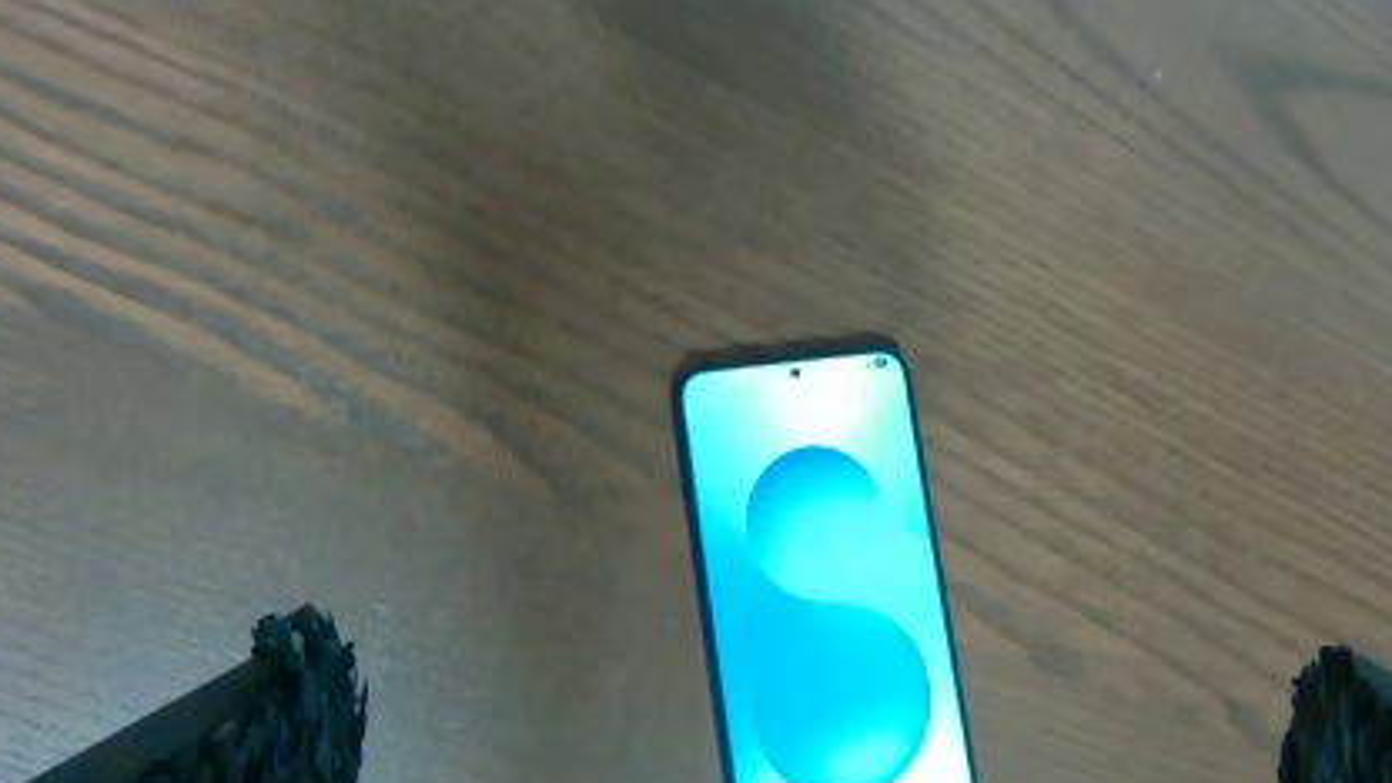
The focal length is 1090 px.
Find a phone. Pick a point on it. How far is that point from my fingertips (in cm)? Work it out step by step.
Where the fingertips would meet: pixel (810, 717), depth ≈ 9.5 cm
Phone: pixel (848, 754), depth ≈ 31.2 cm
Ahead = object depth - fingertip depth = 31.2 - 9.5 = 21.7 cm
Right of the fingertips ≈ 0.9 cm
Down from the fingertips ≈ 8.7 cm
Distance = √(ahead² + right² + down²) = √(21.7² + 0.9² + 8.7²) = 23.4 cm
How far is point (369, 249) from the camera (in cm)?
30.2
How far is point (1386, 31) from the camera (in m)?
0.472
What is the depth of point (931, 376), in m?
0.357
